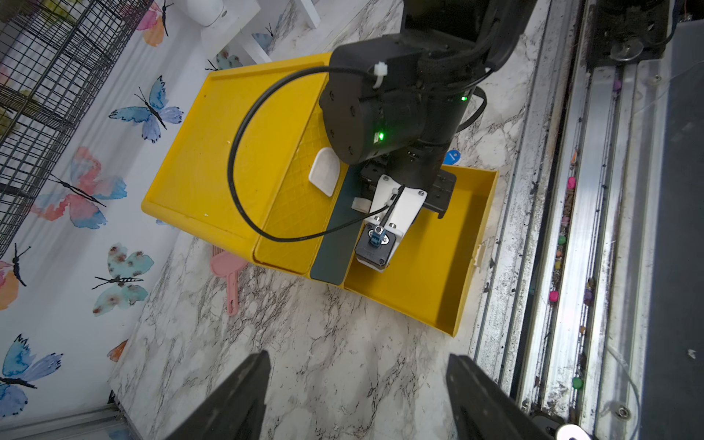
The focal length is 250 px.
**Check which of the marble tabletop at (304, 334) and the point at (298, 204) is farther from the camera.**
The marble tabletop at (304, 334) is more distant.

